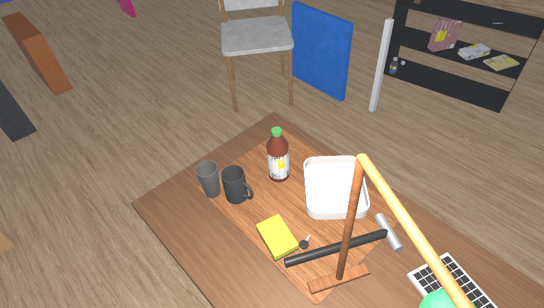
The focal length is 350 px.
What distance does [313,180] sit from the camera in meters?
1.115

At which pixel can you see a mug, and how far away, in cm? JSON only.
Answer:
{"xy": [237, 187], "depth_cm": 101.7}

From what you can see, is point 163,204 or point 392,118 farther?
point 392,118

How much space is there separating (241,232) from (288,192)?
0.192 m

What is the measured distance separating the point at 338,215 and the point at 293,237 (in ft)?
0.490

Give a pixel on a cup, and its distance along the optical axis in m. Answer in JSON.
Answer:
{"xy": [209, 180], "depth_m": 1.019}

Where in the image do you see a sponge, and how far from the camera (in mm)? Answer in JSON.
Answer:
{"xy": [277, 237], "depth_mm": 956}

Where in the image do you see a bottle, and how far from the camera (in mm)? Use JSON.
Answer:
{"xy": [277, 156], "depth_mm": 1032}

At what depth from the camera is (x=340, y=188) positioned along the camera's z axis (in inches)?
42.77

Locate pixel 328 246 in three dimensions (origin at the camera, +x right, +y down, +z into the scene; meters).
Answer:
(0.148, 0.244, 0.929)

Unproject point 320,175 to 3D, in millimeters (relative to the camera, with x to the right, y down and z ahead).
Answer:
(154, 69, 1126)

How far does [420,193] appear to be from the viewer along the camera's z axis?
6.170ft

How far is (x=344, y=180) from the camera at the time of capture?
1108mm

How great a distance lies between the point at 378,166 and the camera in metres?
2.023

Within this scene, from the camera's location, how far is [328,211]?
1032 millimetres

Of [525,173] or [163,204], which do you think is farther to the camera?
[525,173]

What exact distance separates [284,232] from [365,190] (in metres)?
0.276

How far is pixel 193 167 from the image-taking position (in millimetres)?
1186

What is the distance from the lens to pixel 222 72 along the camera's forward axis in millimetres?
2776

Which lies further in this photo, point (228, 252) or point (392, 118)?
point (392, 118)

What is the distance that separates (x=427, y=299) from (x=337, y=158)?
718 mm
